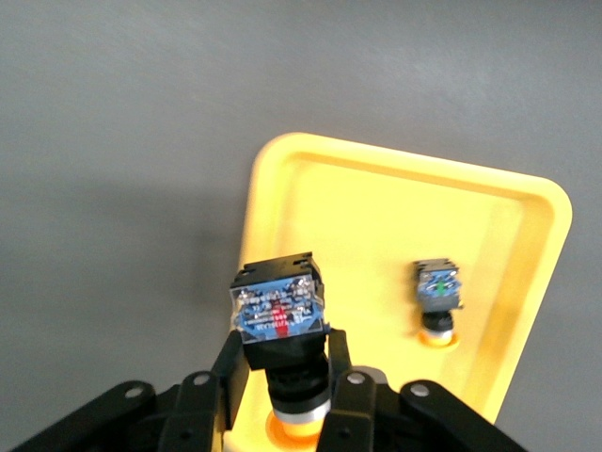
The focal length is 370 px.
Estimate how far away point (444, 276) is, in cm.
31.7
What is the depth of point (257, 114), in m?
0.312
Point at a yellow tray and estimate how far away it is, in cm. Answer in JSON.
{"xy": [372, 209], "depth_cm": 32.9}
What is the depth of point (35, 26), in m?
0.299
